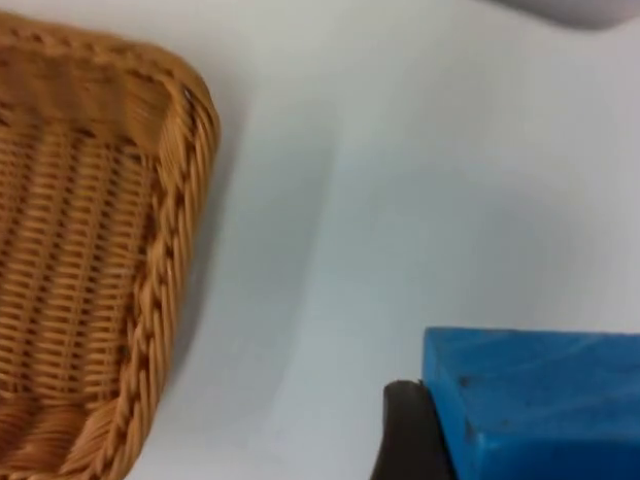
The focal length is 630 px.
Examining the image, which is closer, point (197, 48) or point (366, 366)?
point (366, 366)

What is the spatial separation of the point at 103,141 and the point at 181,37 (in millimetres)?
72

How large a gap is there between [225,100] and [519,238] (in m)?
0.171

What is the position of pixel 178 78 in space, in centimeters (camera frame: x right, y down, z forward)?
(-6.0, -6.8, 26.9)

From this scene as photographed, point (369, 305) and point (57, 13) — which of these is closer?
point (369, 305)

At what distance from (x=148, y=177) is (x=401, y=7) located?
16.1 centimetres

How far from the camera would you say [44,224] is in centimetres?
31.9

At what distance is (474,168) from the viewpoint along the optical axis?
33.0 cm

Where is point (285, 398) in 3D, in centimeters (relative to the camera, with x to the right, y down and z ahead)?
(-1.7, 8.0, 31.7)

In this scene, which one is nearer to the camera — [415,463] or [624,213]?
[415,463]

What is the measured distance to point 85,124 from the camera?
0.318 m

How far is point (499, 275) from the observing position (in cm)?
32.3

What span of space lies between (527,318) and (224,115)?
0.622 ft

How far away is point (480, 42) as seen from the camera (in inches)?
13.33

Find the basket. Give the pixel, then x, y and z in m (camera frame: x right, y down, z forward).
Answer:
(166,248), at (-0.064, 0.004, 0.263)

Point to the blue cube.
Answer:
[542,402]

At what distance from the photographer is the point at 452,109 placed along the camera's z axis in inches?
13.17

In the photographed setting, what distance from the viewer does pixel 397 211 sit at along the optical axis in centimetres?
32.8

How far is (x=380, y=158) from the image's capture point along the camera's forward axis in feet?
1.089
